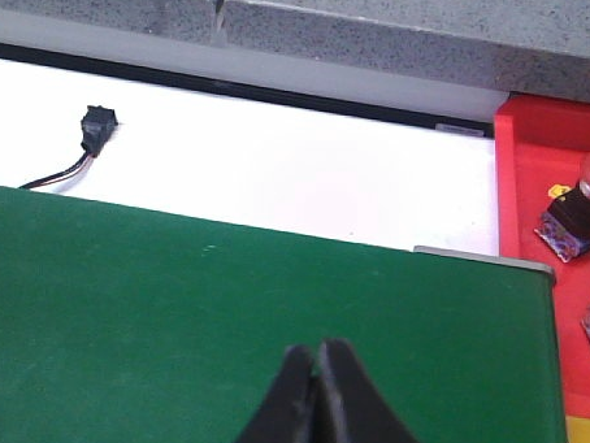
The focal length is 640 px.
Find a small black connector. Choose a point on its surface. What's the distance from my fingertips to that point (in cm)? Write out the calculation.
Where the fingertips would meet: pixel (328, 394), depth ~ 11.7 cm
Small black connector: pixel (100, 124), depth ~ 47.5 cm
Forward = object depth - fingertip depth = 47.5 - 11.7 = 35.8 cm
Right of the fingertips ~ -15.9 cm
Down from the fingertips ~ -10.2 cm
Distance = sqrt(forward**2 + right**2 + down**2) = sqrt(35.8**2 + (-15.9)**2 + (-10.2)**2) = 40.5 cm
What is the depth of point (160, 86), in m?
0.52
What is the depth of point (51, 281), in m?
0.33
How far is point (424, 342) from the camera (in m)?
0.32
